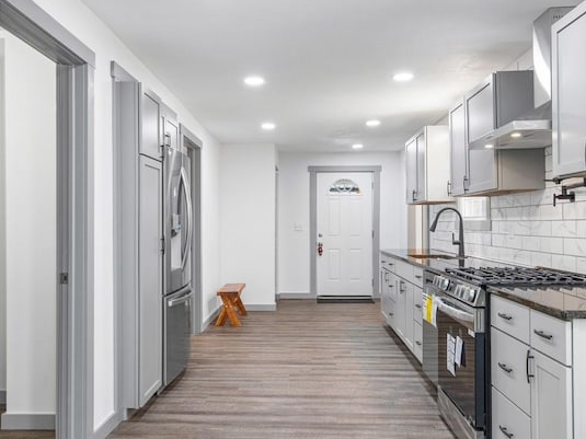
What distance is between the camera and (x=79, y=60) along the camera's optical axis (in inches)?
103

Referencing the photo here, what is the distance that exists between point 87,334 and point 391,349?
306 centimetres

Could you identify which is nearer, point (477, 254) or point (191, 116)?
point (477, 254)

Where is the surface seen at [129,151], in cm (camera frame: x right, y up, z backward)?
(-102, 43, -309)

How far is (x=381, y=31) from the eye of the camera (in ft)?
9.85

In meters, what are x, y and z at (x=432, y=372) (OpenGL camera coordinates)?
(0.99, -1.09, -3.42)

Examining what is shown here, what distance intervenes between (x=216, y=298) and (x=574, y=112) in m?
5.15

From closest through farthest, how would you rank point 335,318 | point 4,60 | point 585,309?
point 585,309, point 4,60, point 335,318

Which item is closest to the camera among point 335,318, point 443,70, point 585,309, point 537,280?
point 585,309

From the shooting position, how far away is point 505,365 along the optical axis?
225 centimetres

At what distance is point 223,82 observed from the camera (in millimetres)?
4132

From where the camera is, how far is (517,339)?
213cm

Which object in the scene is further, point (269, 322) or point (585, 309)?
point (269, 322)

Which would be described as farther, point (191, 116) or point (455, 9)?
point (191, 116)

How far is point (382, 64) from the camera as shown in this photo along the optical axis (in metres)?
3.62

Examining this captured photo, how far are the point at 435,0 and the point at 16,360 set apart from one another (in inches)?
123

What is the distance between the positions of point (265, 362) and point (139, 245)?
73.0 inches

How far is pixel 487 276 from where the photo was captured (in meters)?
2.68

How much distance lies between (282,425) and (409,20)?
257 centimetres

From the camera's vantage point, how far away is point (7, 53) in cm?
294

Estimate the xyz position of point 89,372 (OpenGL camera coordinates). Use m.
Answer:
(-1.10, -0.83, -2.66)

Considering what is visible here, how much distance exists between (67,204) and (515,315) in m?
2.30

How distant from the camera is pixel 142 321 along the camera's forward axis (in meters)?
3.16
